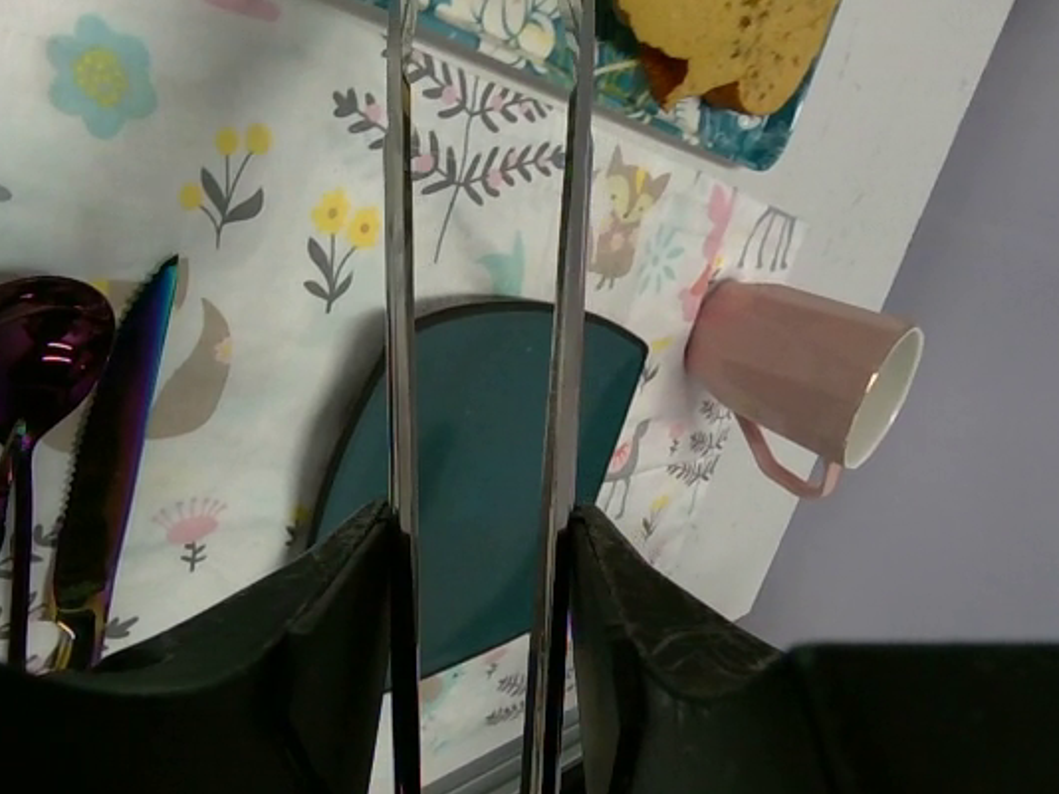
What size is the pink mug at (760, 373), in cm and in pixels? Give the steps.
True size ≈ 12.1 cm
Edges: (688, 346), (890, 422)
Apparent size = √((890 - 688)² + (422 - 346)²) = 216 px
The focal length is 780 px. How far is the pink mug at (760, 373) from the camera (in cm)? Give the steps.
Distance = focal length × true size / apparent size = 780 × 12.1 / 216 = 43.7 cm
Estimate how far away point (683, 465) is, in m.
0.53
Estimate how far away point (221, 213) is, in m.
0.22
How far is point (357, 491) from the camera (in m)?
0.29
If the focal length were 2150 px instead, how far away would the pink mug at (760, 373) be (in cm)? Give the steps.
Distance = focal length × true size / apparent size = 2150 × 12.1 / 216 = 120.4 cm
